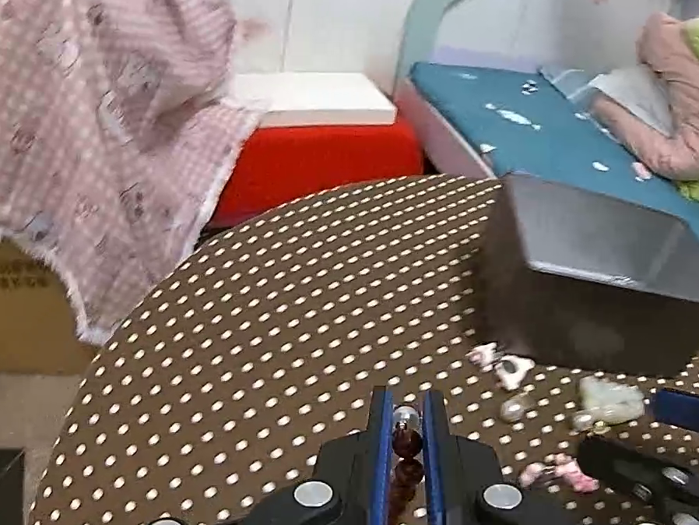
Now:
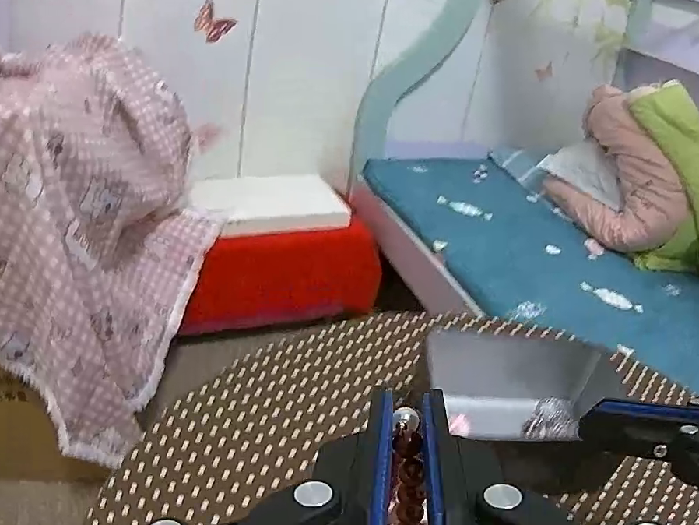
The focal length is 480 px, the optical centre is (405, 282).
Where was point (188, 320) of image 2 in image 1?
[222, 209]
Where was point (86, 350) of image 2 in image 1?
[113, 227]
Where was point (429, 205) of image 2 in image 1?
[476, 110]
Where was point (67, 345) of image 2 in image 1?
[93, 221]
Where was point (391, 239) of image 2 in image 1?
[437, 139]
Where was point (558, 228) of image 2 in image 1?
[606, 147]
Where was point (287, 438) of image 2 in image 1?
[334, 281]
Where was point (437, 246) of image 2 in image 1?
[484, 149]
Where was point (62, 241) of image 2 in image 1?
[95, 112]
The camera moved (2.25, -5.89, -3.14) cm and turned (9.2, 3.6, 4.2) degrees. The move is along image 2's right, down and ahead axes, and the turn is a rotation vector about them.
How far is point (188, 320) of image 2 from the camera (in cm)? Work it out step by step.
Match in image 1: (222, 209)
Lens distortion: too large to triangulate
Depth ≈ 122.1 cm
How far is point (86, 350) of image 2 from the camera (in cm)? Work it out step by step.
Match in image 1: (113, 227)
Lens distortion: too large to triangulate
Depth ≈ 64.4 cm
